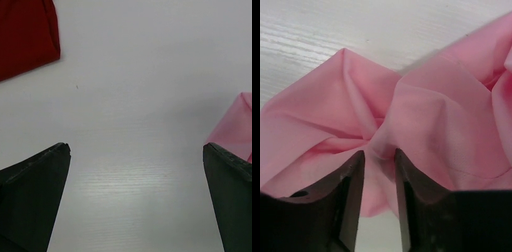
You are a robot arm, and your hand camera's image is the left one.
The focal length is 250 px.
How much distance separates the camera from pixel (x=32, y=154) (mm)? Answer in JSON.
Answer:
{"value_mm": 389}
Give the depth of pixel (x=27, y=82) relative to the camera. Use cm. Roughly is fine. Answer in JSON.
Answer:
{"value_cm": 43}
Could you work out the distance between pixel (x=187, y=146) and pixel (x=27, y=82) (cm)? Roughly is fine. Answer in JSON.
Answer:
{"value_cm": 29}
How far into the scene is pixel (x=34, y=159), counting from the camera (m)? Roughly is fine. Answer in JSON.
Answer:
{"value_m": 0.12}
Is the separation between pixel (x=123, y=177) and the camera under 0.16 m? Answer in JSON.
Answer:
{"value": false}
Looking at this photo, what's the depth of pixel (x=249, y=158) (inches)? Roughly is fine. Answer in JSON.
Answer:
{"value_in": 12}
